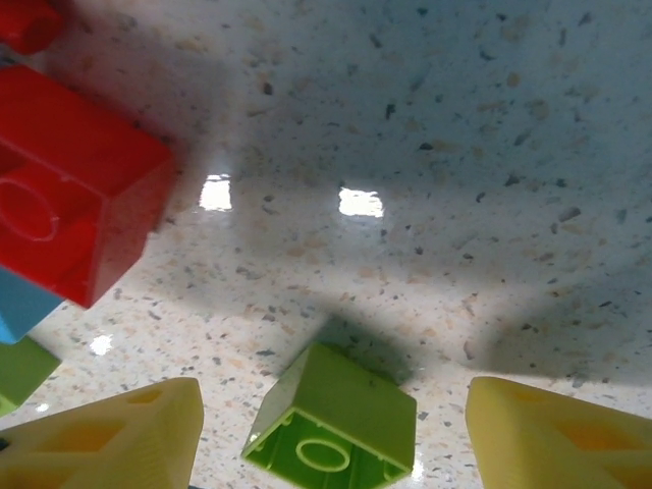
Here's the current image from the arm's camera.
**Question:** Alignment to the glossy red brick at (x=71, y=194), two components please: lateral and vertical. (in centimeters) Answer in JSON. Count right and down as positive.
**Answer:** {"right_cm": -4.7, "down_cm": -5.0}

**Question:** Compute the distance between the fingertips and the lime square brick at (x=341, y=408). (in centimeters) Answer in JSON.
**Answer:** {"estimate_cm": 0.4}

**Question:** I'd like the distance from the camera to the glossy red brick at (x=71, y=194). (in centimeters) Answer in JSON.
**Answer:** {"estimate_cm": 7.1}

